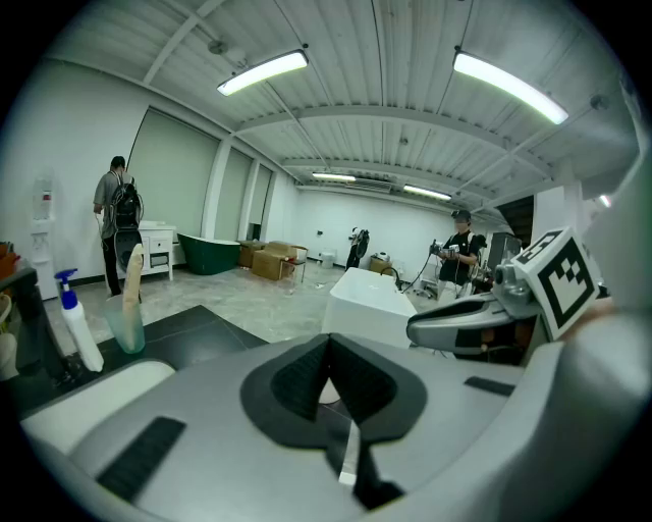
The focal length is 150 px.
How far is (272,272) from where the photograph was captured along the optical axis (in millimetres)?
2563

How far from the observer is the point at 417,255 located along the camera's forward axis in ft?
12.511

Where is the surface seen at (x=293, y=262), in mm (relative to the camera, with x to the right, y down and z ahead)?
(-558, 40, 2621)

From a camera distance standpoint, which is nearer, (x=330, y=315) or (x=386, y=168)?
(x=330, y=315)

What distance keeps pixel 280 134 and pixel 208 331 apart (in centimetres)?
330.0

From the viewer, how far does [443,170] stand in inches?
91.53

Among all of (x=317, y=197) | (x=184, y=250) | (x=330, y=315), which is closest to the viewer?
(x=330, y=315)

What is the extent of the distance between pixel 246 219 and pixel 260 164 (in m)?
1.406

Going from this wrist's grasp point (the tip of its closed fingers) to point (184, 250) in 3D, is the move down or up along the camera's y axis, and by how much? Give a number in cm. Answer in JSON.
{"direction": "up", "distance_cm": 20.2}

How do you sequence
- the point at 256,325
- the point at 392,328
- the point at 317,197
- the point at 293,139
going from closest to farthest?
the point at 392,328 < the point at 256,325 < the point at 293,139 < the point at 317,197

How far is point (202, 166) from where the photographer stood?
198.4 cm

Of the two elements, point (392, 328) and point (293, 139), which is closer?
point (392, 328)

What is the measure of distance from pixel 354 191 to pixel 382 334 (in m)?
3.790

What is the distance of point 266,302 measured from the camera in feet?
5.975

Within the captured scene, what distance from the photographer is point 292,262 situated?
8.578ft

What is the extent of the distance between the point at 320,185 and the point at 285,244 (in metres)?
2.406

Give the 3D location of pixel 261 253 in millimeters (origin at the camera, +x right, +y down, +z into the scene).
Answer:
(-1128, -119, 2555)

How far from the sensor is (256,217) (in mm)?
3589

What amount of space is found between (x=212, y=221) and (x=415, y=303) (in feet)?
13.654

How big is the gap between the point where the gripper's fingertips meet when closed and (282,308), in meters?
1.830

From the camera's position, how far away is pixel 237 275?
240.8 cm

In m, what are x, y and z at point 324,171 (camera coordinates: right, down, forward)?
(-0.043, -2.244, 3.582)

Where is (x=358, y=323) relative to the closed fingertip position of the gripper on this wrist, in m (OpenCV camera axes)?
(0.234, 0.429, 0.995)

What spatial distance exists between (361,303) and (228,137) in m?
3.475

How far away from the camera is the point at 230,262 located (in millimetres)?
2518

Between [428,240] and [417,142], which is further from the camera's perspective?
[428,240]

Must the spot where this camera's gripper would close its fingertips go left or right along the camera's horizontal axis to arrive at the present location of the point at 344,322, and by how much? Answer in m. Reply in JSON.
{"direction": "right", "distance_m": 0.137}
